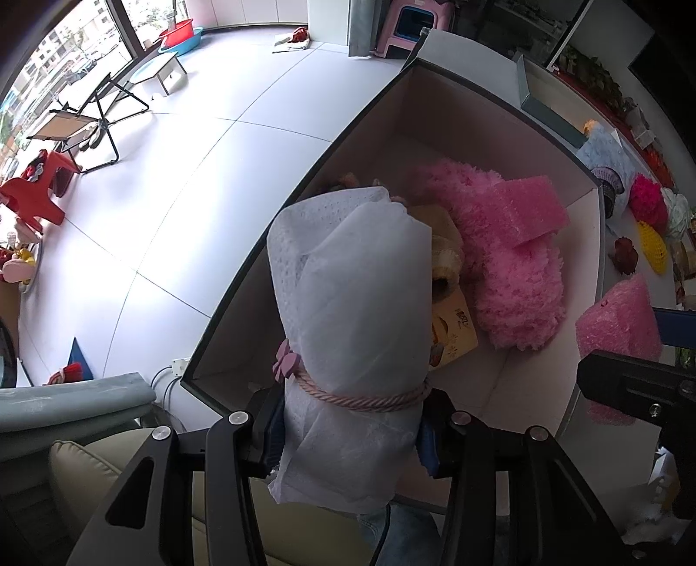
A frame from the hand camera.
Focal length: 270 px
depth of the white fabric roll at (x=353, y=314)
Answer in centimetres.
Roughly 6.1 cm from the viewpoint.
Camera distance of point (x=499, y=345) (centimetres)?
The camera is 17.5 cm from point (x=499, y=345).
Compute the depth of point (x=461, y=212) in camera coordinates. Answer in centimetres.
The depth is 16.9 cm.
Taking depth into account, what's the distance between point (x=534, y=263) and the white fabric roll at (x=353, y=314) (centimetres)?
Approximately 14.6 cm.
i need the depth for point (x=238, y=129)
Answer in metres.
Point (x=238, y=129) sits about 0.830 m away.
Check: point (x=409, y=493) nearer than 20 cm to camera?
yep
